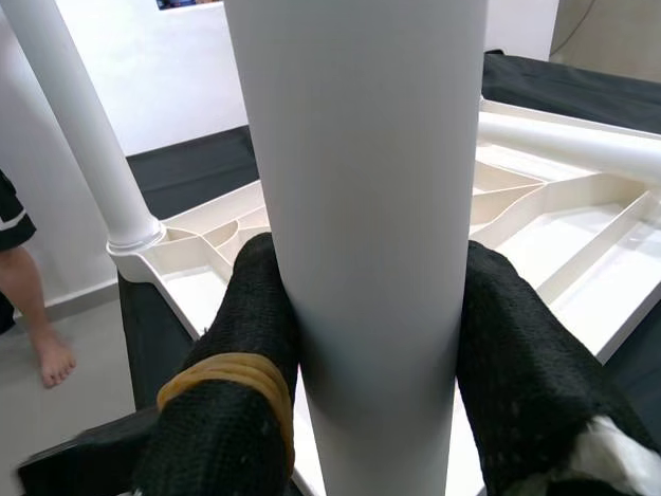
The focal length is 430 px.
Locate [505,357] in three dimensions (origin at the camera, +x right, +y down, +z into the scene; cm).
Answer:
(2.6, 1.6, 6.3)

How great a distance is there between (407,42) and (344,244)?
27 millimetres

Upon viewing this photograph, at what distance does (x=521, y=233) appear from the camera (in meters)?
0.372

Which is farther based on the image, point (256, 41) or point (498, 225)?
point (498, 225)

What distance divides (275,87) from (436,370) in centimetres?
5.3

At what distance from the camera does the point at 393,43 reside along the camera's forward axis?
0.051m

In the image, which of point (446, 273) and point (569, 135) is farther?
point (569, 135)

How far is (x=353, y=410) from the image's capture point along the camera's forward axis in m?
0.078

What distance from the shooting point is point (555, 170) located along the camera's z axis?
0.454 m

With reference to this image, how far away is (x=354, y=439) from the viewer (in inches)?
3.25

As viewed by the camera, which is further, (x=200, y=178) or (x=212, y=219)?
(x=200, y=178)

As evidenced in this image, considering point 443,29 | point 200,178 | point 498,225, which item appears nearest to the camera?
point 443,29

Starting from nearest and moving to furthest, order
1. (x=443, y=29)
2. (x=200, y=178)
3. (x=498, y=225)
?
(x=443, y=29), (x=498, y=225), (x=200, y=178)

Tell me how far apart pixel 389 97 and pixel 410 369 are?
0.145ft

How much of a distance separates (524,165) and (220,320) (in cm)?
48.4

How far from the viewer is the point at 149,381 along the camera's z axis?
11.84 inches

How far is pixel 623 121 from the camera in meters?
0.529

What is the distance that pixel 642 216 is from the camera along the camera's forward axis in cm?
36.0

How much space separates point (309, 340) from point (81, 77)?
35.0cm

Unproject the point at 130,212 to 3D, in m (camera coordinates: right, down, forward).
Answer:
(-0.176, -0.032, 0.375)

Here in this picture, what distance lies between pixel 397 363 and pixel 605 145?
38.5cm

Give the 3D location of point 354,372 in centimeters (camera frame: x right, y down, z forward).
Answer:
(0.4, 2.1, 7.3)

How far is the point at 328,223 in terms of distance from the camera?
6.1cm
